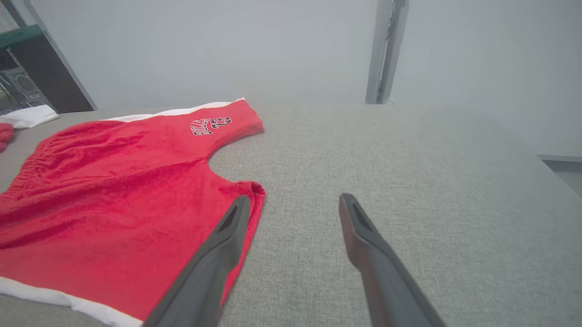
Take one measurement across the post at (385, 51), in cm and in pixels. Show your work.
Actual size ≈ 6.8 cm
Opposite edges: (371, 49), (398, 53)
Size in pixels = √((398 - 371)² + (53 - 49)²) = 27 px
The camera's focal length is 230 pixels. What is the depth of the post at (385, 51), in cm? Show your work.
Distance from the camera = focal length × actual size / size in pixels = 230 × 6.8 / 27 = 57.9 cm
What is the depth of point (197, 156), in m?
0.267
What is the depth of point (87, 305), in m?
0.155
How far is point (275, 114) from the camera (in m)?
0.365
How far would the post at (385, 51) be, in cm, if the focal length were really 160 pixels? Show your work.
Distance from the camera = focal length × actual size / size in pixels = 160 × 6.8 / 27 = 40.3 cm
